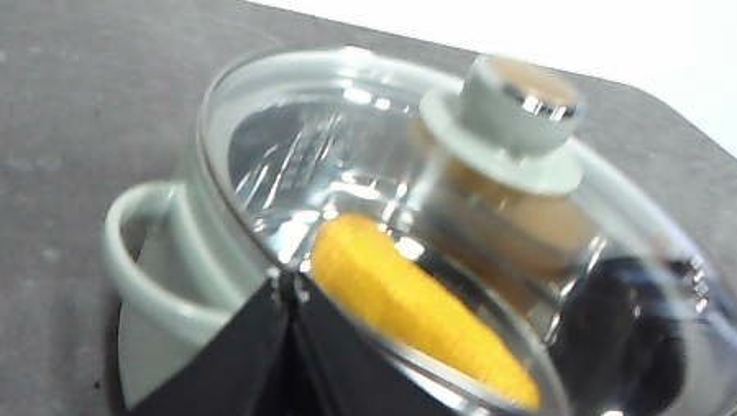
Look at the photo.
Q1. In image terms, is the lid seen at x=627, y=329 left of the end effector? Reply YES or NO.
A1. NO

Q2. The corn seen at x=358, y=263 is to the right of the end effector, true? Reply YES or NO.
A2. YES

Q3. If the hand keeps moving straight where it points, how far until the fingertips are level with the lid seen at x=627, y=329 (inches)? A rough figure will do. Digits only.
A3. 7

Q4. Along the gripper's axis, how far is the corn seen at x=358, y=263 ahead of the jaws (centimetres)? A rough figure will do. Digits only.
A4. 19

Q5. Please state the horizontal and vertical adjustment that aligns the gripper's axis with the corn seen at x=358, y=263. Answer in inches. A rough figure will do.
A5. right 1, then down 4

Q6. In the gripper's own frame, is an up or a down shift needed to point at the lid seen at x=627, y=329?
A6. down

